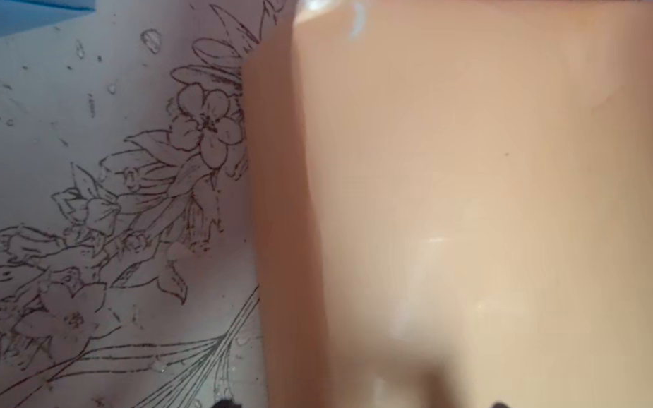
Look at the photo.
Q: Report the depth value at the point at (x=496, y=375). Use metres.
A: 0.107
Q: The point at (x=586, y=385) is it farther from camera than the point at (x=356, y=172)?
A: yes
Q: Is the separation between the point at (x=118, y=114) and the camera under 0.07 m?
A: no
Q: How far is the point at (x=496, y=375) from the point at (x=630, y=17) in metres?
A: 0.091
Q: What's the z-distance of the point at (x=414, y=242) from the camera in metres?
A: 0.098
